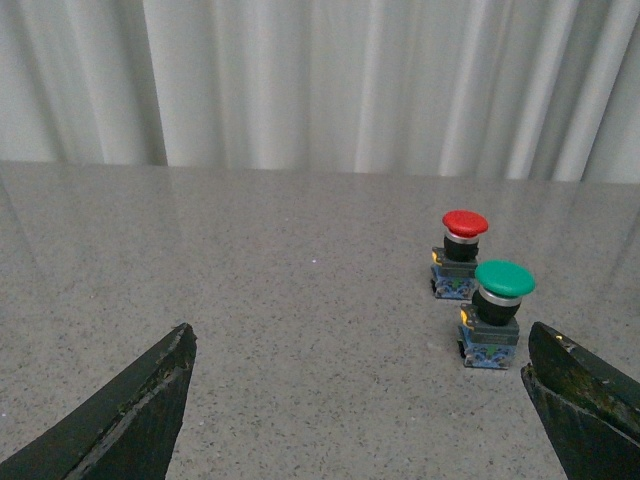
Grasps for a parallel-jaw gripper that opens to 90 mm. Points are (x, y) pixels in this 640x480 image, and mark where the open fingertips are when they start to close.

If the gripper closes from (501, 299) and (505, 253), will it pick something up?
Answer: No

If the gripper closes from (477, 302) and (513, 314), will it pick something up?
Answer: No

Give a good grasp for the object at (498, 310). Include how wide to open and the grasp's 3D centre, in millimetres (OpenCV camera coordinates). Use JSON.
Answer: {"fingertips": [[453, 295], [540, 322]], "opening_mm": 60, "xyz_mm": [125, 45, 284]}

